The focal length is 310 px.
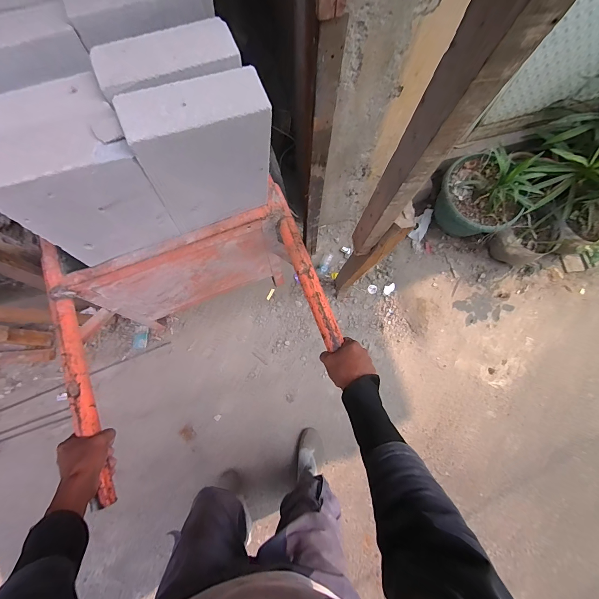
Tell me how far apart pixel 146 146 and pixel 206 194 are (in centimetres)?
16.2

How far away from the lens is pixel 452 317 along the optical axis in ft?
4.567

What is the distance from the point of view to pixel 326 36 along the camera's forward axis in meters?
0.482

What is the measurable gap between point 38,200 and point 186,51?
29.2cm

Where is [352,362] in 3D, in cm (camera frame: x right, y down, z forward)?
(9.4, 11.3, 55.5)

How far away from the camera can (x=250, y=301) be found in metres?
1.437

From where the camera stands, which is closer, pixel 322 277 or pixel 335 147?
pixel 335 147

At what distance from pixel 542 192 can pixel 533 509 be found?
1.257 metres

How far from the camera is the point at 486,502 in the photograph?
4.071 ft

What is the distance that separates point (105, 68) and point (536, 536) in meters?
1.865

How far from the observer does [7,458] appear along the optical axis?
129.9cm

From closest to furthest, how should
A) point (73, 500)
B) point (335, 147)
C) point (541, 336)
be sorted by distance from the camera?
point (73, 500)
point (335, 147)
point (541, 336)

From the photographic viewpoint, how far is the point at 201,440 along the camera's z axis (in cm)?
129.2

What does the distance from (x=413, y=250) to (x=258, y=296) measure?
2.440 feet

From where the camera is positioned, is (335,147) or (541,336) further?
(541,336)

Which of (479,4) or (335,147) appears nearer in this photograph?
(479,4)

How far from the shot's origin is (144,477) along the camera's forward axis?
50.49 inches

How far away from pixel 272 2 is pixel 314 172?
1.319 metres

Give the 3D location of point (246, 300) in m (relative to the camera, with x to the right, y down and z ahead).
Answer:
(-0.245, 0.003, 1.440)

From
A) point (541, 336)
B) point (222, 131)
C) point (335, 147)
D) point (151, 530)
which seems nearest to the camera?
point (222, 131)

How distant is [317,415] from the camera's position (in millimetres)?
1311

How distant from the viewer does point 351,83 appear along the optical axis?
720 millimetres

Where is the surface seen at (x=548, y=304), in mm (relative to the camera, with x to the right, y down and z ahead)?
(1136, 21, 1420)
